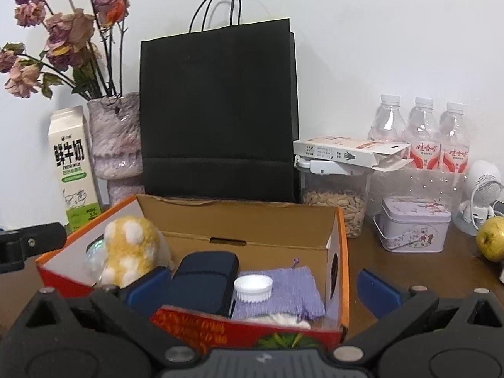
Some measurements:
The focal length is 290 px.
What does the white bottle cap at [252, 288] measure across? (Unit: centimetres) 3.9 centimetres
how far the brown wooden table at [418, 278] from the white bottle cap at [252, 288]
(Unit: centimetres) 21.7 centimetres
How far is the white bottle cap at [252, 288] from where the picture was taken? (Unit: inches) 11.2 inches
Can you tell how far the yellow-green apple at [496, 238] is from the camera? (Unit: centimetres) 31.0 centimetres
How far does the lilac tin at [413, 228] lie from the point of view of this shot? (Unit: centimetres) 37.1 centimetres
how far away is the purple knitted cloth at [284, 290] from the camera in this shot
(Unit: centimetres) 30.0 centimetres
